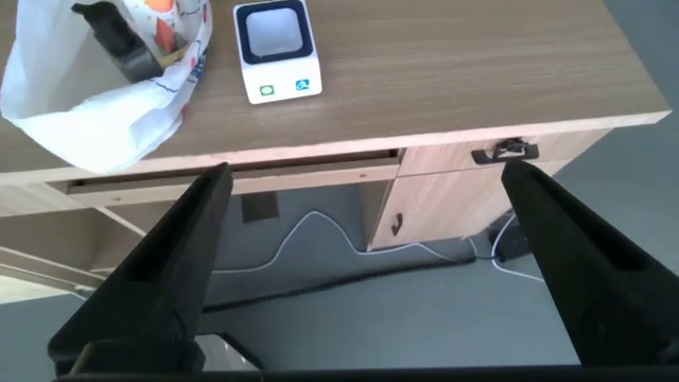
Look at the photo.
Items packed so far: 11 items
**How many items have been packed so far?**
11 items

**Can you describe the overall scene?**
The camera looks down at a wood-look desk with a white plastic bag and a small white device with a dark-framed window on top. Below the desktop there are a drawer front, a small cabinet and cables running across a grey floor. Two dark gripper fingers reach in from the lower left and right.

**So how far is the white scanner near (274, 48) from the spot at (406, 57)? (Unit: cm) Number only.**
19.4

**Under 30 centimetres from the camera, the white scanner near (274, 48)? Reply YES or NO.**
NO

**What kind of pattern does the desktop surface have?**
It has a brownish wood-grain pattern.

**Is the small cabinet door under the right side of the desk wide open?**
No, the cabinet door is closed.

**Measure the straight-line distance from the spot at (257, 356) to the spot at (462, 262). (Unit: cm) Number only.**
69.7

